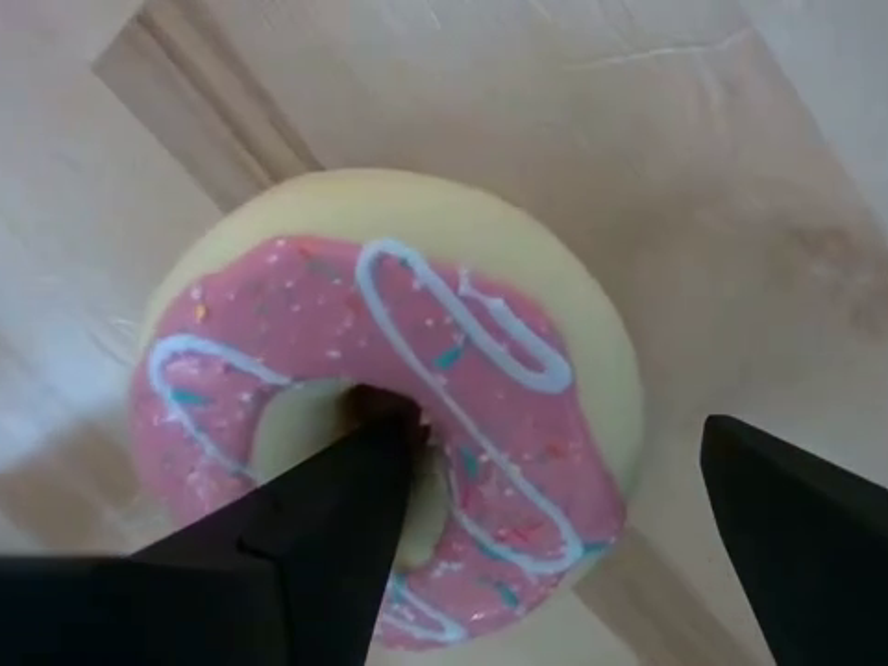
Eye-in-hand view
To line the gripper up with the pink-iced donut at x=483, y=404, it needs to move 1.3 centimetres left.
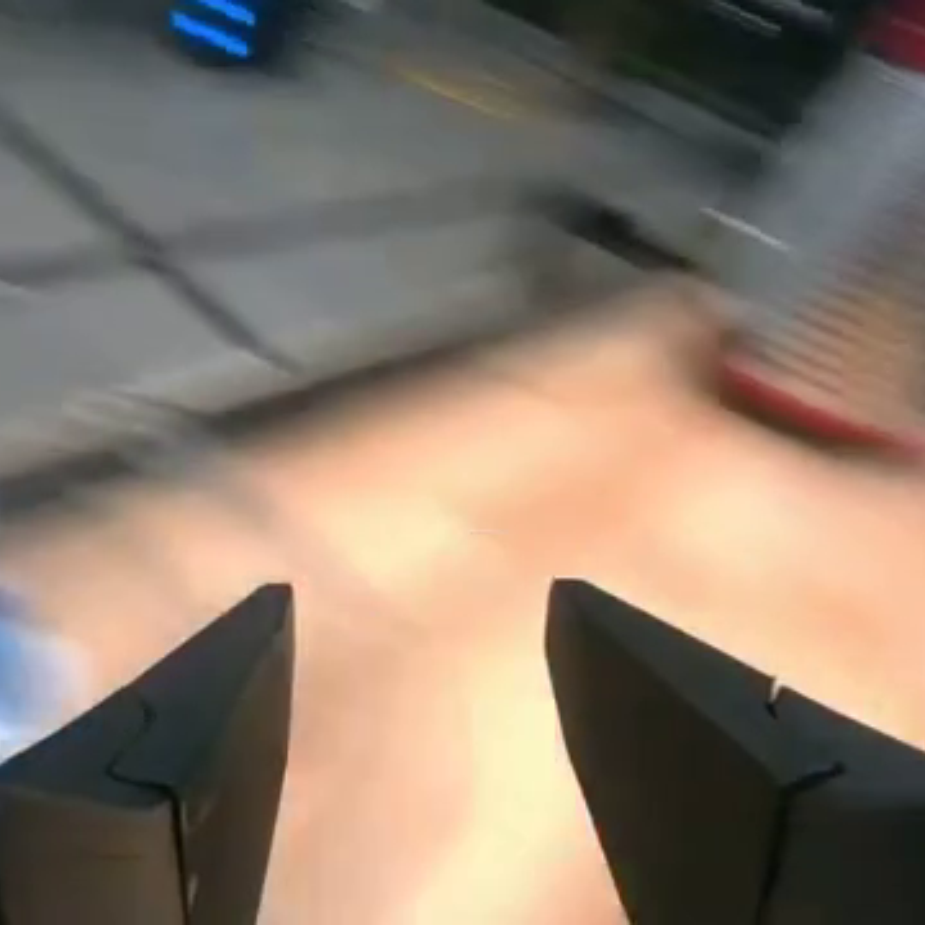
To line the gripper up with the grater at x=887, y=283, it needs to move 27.5 centimetres right.
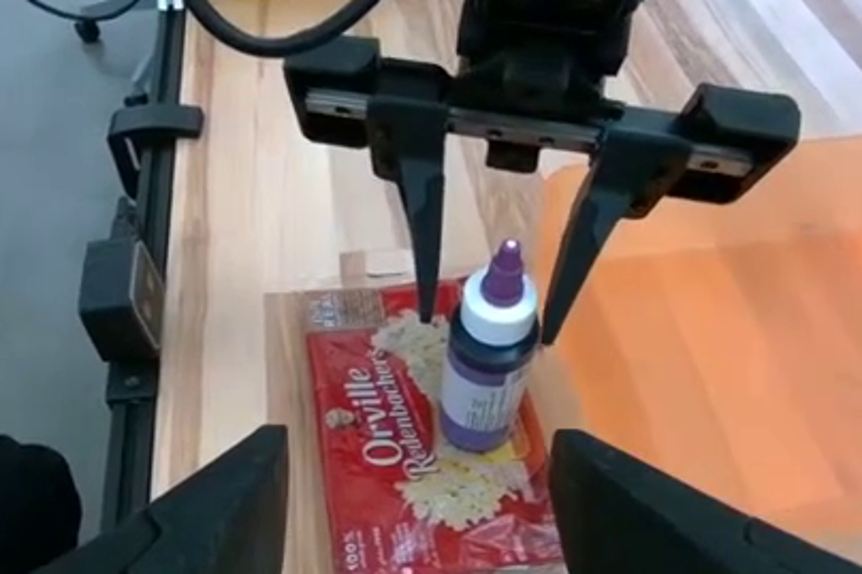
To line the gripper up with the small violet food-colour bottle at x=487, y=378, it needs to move 3.9 centimetres right.
